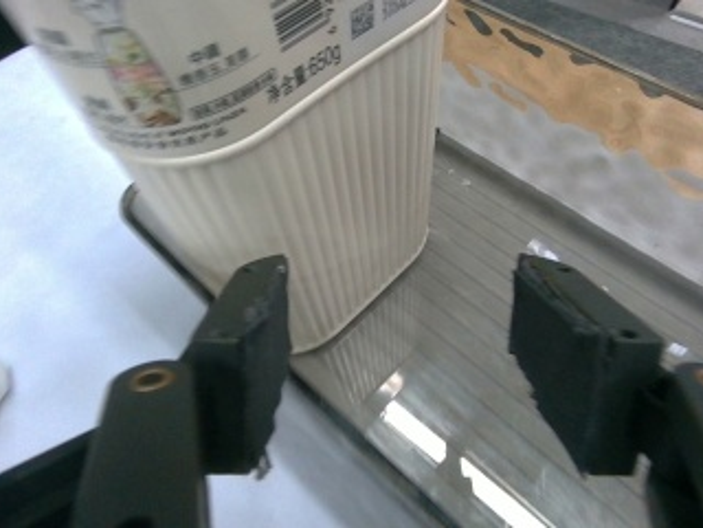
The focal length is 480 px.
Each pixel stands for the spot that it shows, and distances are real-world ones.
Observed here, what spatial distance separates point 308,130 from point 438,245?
11.7 centimetres

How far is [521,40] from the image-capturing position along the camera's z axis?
0.18 meters

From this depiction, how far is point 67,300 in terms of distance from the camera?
0.733 ft

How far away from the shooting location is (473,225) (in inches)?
8.78

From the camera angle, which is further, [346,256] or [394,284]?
[394,284]

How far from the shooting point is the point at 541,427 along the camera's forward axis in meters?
0.17

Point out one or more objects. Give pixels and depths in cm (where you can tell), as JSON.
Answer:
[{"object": "grooved steel floor", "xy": [510, 364]}, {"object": "cream pump bottle", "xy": [299, 166], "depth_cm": 12.0}]

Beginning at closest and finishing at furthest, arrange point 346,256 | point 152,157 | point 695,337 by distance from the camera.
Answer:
point 152,157 < point 346,256 < point 695,337

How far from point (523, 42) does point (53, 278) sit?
0.23 m

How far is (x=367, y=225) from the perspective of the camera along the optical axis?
16.2 cm

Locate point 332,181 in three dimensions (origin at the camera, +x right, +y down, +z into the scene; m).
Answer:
(-0.005, -0.023, 0.134)

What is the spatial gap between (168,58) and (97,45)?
0.035ft

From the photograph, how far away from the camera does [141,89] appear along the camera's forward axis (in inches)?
3.37

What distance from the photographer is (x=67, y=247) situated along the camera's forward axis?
0.24 meters

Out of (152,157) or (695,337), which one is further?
(695,337)

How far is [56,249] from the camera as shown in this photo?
23.9 cm

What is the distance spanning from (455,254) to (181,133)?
0.483ft

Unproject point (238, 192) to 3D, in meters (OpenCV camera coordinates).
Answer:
(-0.027, -0.017, 0.113)
